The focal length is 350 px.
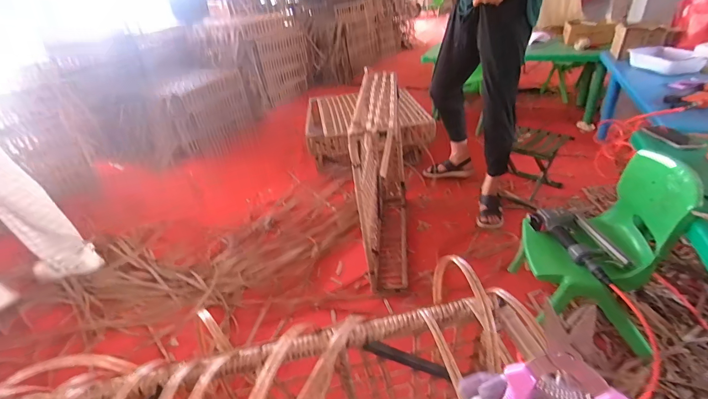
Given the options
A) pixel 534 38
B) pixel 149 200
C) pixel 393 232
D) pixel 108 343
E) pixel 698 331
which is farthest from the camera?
pixel 534 38

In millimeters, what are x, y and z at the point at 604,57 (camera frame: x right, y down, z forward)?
(1258, -710, 1739)

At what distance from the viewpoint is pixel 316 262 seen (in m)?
1.464

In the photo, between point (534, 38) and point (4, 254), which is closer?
point (4, 254)

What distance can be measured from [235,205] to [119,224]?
578mm

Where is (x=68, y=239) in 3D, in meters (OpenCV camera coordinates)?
(-1.212, 0.170, 1.470)

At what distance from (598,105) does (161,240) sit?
2531mm

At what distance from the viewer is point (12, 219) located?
1.313m

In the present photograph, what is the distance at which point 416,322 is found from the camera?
17.10 inches

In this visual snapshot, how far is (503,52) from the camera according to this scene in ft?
4.138

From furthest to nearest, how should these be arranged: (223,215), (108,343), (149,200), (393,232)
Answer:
(149,200) > (223,215) > (393,232) > (108,343)

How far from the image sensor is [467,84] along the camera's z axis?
2322 millimetres

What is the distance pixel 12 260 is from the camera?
1.829m

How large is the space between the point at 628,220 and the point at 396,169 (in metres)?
1.006

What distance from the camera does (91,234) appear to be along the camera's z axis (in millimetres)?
1706

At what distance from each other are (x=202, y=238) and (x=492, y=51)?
148.8 centimetres

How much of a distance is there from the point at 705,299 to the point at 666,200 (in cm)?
47.3

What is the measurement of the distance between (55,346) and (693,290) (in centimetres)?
215.3

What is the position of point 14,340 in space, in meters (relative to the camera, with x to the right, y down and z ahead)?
(-1.236, 0.514, 1.262)

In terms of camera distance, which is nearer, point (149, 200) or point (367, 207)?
point (367, 207)

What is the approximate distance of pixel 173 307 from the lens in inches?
52.01

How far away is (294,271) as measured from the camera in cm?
143.7

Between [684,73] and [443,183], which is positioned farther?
[443,183]
